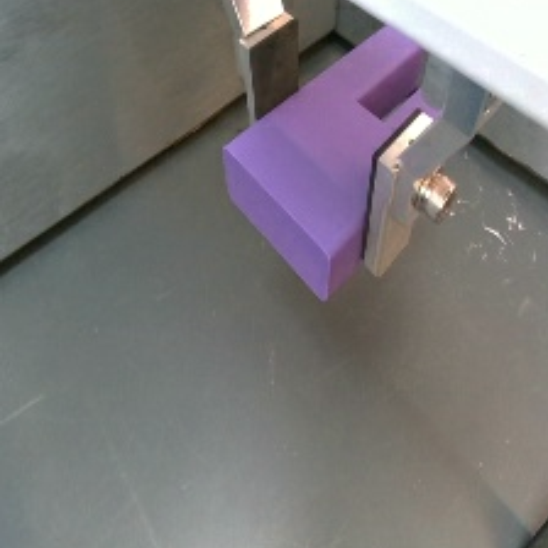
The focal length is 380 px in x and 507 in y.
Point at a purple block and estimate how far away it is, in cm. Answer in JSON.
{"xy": [302, 174], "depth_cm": 12.9}
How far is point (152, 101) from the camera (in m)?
0.244
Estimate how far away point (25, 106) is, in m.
0.211
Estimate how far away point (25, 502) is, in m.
0.161
